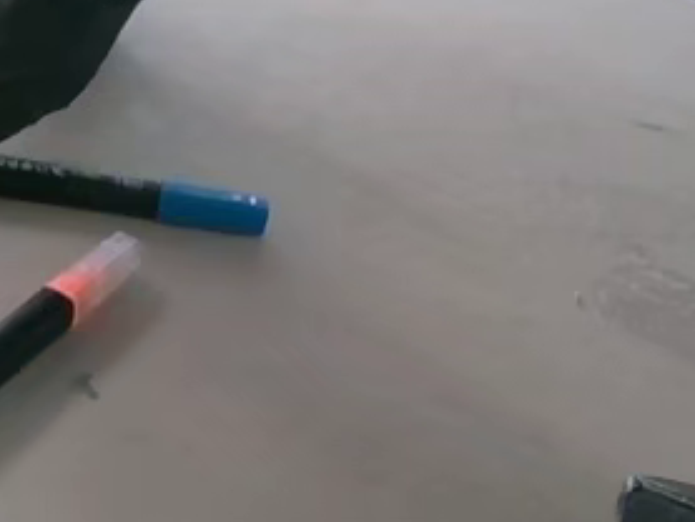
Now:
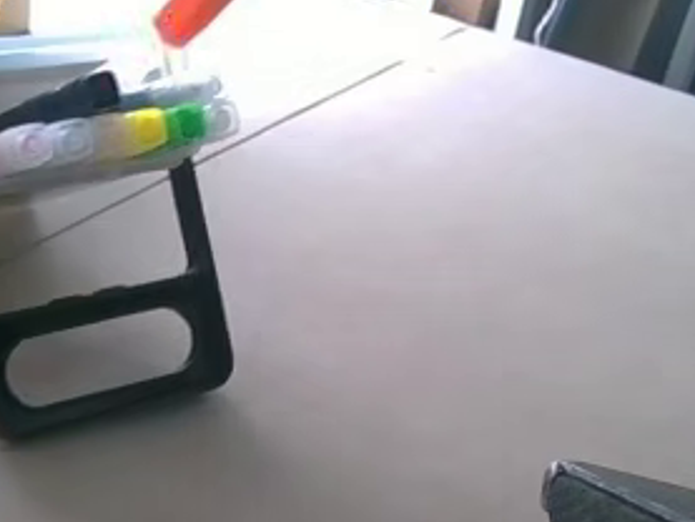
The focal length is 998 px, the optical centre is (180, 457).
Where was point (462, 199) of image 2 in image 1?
out of view
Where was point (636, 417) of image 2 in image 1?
[459, 85]
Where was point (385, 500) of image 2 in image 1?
[239, 113]
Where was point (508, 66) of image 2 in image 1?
out of view
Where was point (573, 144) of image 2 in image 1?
out of view
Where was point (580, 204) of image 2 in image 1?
out of view
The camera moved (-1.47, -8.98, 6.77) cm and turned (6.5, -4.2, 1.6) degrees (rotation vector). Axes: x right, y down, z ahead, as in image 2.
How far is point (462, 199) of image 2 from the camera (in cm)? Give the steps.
Same point in image 1: out of view, so can't triangulate
Estimated depth ≈ 42.2 cm
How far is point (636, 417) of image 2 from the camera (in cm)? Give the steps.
Same point in image 1: (459, 85)
Lens distortion: small
Corrected for the turn = (459, 85) rotated by (-6.5, 4.2, -1.6) degrees = (519, 194)
Shift in y = 194 - 417 = -223 px
Pixels from centre = 194 - 457 = -263 px
Depth = (focal length · move down - pixels from centre · move ahead) / shift = (998 · (-8.98) - (-263) · 6.77) / (-223) = (-8962.04 - (-1780.51)) / (-223) = -7181.53 / (-223) = 32.2 cm
